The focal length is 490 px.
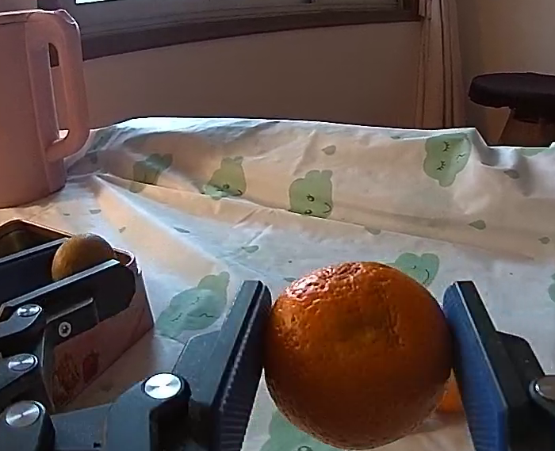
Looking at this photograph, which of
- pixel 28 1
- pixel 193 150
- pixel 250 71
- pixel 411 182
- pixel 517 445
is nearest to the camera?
pixel 517 445

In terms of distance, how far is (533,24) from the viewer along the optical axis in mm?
2045

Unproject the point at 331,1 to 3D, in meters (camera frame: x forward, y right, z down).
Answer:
(1.880, 0.207, -0.933)

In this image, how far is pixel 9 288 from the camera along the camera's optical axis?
6.44 inches

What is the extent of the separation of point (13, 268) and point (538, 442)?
0.173 meters

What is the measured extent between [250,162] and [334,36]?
155.4 centimetres

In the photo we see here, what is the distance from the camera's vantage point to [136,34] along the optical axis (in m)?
1.295

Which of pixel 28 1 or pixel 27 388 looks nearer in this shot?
pixel 27 388

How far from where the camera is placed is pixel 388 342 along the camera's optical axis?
0.099 meters

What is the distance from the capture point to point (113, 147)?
55.3cm

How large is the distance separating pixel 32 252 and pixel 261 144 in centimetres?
33.2

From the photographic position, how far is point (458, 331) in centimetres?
10.1

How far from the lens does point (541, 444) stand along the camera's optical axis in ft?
0.211

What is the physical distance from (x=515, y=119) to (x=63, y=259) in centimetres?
209.1

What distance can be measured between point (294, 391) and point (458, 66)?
2.449 metres

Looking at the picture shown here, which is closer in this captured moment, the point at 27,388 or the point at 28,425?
the point at 28,425

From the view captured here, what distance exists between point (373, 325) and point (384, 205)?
313 mm

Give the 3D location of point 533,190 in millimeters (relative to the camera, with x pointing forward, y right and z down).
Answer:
(352, 204, -25)

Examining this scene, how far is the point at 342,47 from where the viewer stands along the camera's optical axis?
1.889m

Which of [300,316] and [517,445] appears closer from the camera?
[517,445]

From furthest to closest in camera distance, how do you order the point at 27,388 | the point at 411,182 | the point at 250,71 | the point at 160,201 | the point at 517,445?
the point at 250,71
the point at 160,201
the point at 411,182
the point at 27,388
the point at 517,445

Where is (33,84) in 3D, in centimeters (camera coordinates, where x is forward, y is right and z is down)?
(48.3, -28.0, -14.7)

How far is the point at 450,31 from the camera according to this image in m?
2.130
